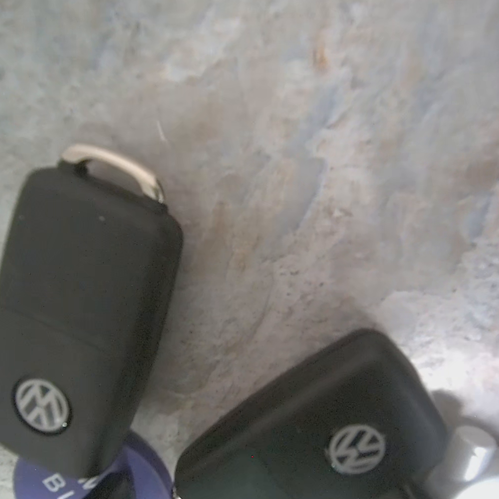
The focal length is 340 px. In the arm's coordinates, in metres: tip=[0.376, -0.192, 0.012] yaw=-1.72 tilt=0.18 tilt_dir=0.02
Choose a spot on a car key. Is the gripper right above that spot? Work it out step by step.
Car key: at (310, 445)
Spot straight below the gripper: (259, 481)
Offset right in the picture ≈ 0.011 m
Offset up in the picture ≈ 0.026 m
Picture right, in the arm's axes = (cos(yaw), sin(yaw)) = (cos(-1.72), sin(-1.72)) = (-0.149, -0.989)
Picture up, in the arm's axes = (-sin(yaw), cos(yaw)) = (0.989, -0.149)
Move = offset right × picture right + offset up × picture up = 0.011 × (-0.149, -0.989) + 0.026 × (0.989, -0.149) = (0.024, -0.015) m
Goal = tip + move = (0.376, -0.192) + (0.024, -0.015) = (0.400, -0.207) m
Distance to move = √(0.024² + (-0.015)²) = 0.028 m
Lined up (within 0.02 m)? 0.028 ≥ 0.02, so no
